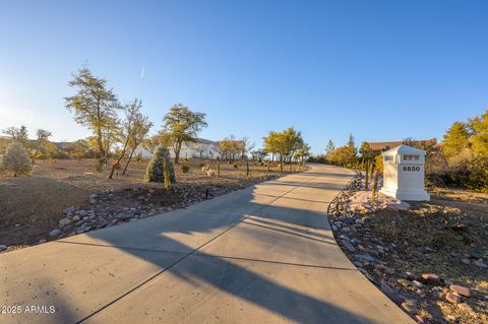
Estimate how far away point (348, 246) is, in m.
4.396
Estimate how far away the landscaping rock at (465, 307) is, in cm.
261.0
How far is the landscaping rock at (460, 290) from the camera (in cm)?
298.8
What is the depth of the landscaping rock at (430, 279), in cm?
332.6
